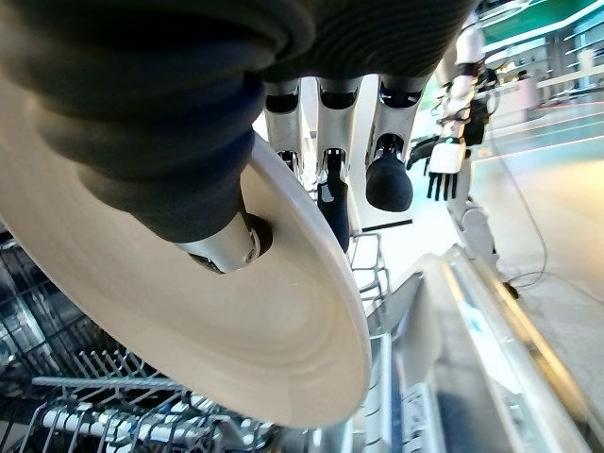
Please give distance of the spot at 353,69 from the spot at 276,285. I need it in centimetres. Straight line: 9.8 cm.
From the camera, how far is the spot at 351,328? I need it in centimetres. Its depth is about 11.7 cm.
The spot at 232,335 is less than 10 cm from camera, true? no
